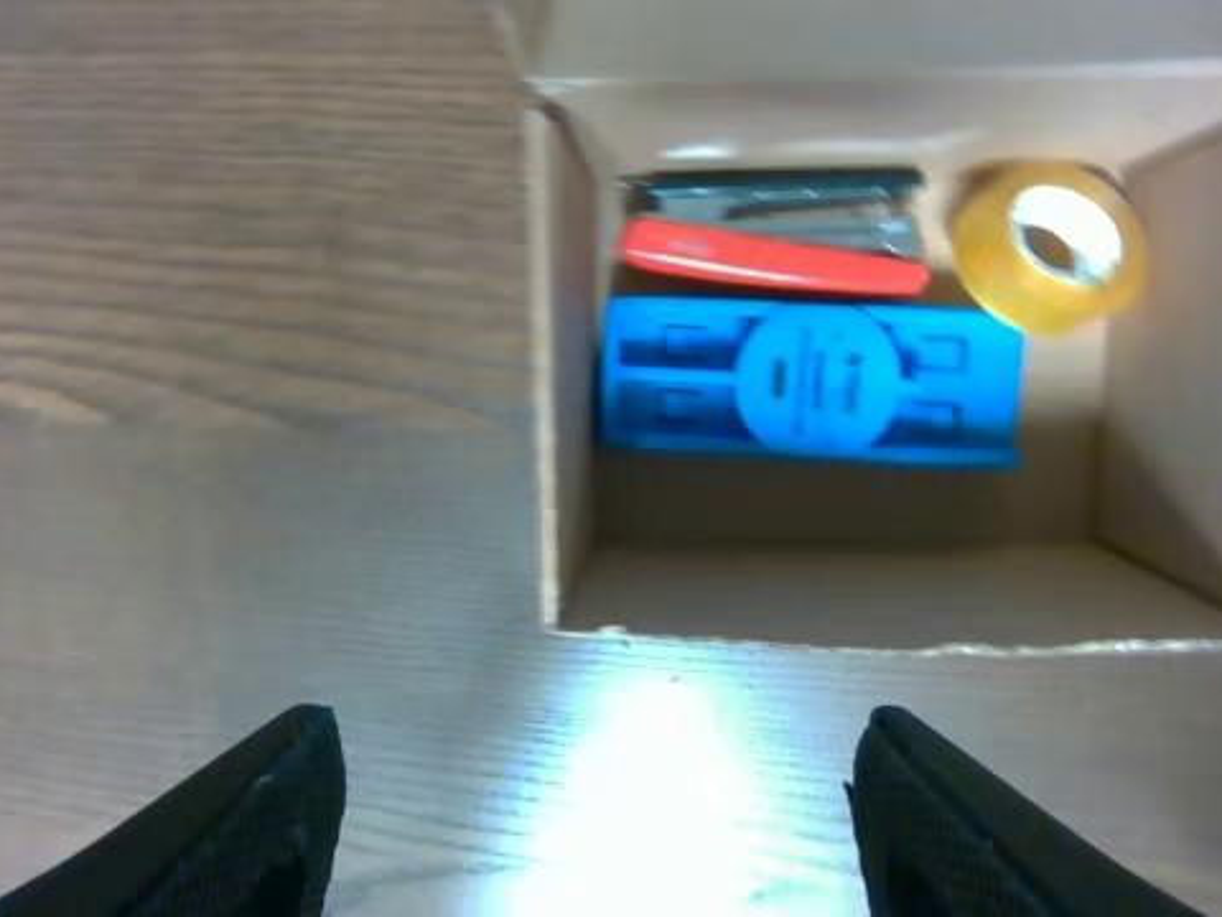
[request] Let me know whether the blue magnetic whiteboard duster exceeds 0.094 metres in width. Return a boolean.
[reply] False
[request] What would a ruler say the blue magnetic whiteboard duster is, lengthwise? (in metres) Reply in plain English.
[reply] In real life, the blue magnetic whiteboard duster is about 0.142 metres long.
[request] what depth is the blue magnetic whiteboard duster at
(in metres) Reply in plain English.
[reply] The scene depth at the blue magnetic whiteboard duster is 0.273 metres.
